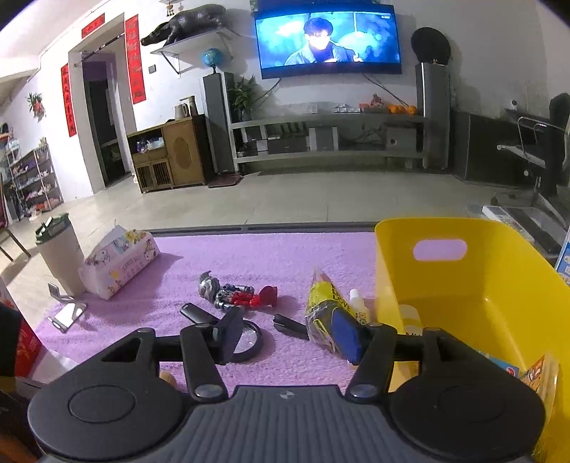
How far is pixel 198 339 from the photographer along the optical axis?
3.26 inches

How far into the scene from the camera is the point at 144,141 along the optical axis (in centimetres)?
213.8

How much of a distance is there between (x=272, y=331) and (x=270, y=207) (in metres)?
1.44

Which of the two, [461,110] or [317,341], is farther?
[461,110]

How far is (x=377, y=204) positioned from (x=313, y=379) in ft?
4.88

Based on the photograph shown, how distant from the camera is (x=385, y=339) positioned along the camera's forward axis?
0.271ft

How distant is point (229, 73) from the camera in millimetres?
1958

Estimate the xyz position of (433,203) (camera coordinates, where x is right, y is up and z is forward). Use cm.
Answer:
(94.1, 30.6, 153.1)

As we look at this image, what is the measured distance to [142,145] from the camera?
215.5 centimetres

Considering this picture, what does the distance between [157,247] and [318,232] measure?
1.139ft

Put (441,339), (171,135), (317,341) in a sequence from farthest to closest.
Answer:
(171,135) > (317,341) > (441,339)

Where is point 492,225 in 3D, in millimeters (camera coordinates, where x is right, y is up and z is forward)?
(262, 32, 268)

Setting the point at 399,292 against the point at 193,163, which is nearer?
the point at 399,292

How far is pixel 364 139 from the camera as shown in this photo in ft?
7.08

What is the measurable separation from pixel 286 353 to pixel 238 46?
2.55m

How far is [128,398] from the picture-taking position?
0.152ft

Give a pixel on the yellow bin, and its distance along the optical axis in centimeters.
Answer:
(480, 285), 30.2 centimeters

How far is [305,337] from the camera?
304 millimetres

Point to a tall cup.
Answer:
[60,259]
